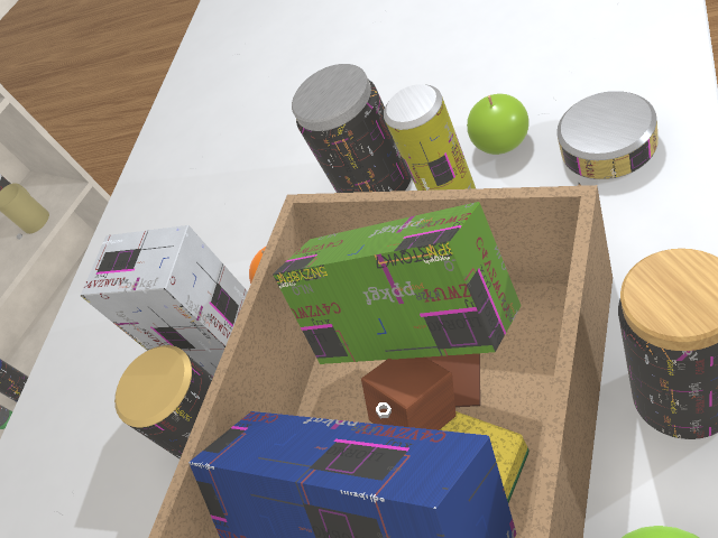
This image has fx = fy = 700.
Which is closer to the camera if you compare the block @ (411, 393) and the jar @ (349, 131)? the block
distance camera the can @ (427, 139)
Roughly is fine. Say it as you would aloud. sixty-one centimetres
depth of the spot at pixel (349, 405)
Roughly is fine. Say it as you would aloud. sixty-two centimetres
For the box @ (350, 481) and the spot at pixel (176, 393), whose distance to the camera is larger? the spot at pixel (176, 393)
